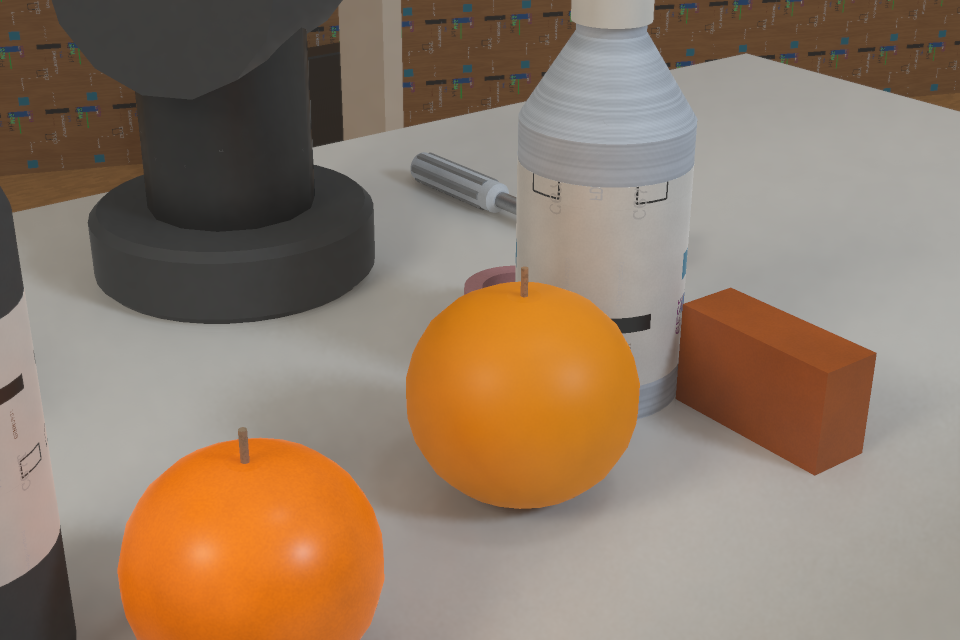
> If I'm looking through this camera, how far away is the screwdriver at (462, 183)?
That's 29.2 in.
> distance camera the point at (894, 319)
24.3 in.
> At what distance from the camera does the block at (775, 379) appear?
Around 19.7 in.
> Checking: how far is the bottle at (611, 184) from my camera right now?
Around 19.2 in.
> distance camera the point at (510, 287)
The point at (510, 287) sits about 18.3 in away.
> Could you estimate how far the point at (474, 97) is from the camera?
The depth is 135.4 in.
